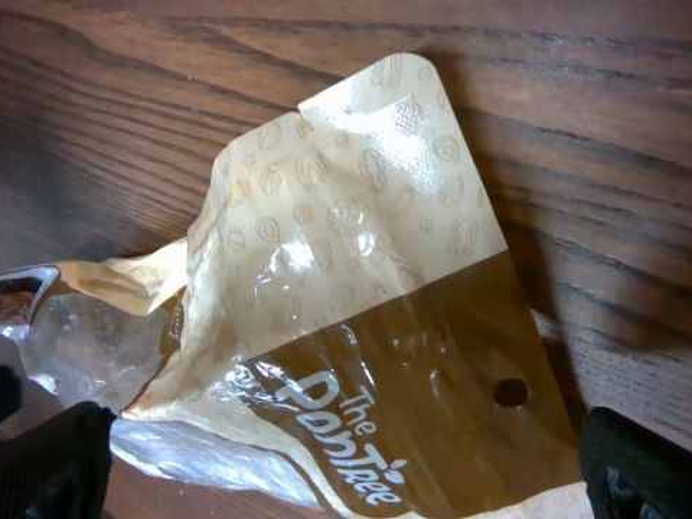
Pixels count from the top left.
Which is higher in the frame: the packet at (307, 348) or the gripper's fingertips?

the packet at (307, 348)

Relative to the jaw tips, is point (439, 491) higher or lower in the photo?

lower

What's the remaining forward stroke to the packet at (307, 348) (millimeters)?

15 millimeters

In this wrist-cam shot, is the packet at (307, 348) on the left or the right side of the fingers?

left

